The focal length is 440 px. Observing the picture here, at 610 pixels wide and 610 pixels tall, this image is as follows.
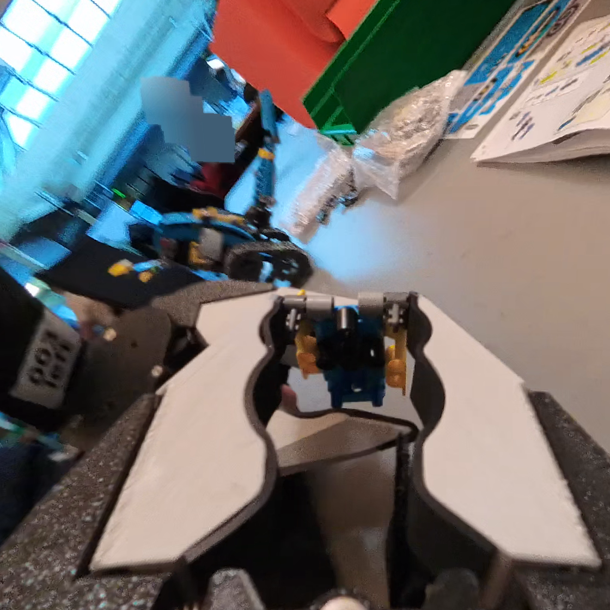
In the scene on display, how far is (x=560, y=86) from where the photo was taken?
0.999ft

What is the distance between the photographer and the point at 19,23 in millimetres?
5456

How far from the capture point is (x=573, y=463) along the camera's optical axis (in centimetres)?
6.9

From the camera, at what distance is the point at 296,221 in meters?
0.660

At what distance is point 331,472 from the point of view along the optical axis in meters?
0.263

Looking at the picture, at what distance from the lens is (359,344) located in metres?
0.144

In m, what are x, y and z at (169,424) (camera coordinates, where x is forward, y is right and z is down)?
(0.086, -0.026, 0.024)

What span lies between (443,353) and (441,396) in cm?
1.5

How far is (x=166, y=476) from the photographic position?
7.5 cm

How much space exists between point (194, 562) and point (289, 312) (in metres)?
0.088

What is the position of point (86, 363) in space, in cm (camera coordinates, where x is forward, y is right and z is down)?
(22.2, -10.3, 3.1)

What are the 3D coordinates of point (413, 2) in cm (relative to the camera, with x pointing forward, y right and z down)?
(49.1, 12.0, -31.5)

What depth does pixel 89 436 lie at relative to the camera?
0.195 metres

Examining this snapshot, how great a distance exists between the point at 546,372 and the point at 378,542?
113 mm

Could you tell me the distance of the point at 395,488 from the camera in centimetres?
21.2

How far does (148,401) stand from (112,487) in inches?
0.85
